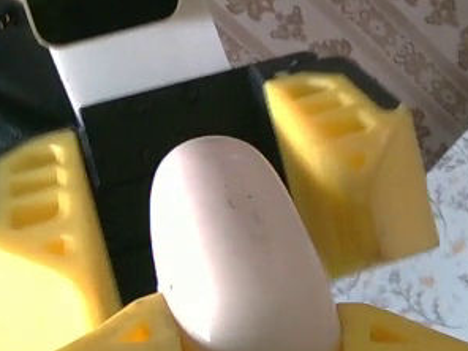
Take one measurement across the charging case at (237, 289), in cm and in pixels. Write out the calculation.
Actual span ≈ 2.1 cm
Edge pixels: (171, 310), (320, 264)
Span in the image = √((320 - 171)² + (310 - 264)²) = 156 px
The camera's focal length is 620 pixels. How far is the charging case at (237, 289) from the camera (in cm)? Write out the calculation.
Distance = focal length × actual span / span in the image = 620 × 2.1 / 156 = 8.3 cm
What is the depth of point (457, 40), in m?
0.783
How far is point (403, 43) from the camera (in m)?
0.772
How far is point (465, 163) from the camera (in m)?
0.692
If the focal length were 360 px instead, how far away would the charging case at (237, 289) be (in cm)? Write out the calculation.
Distance = focal length × actual span / span in the image = 360 × 2.1 / 156 = 4.8 cm
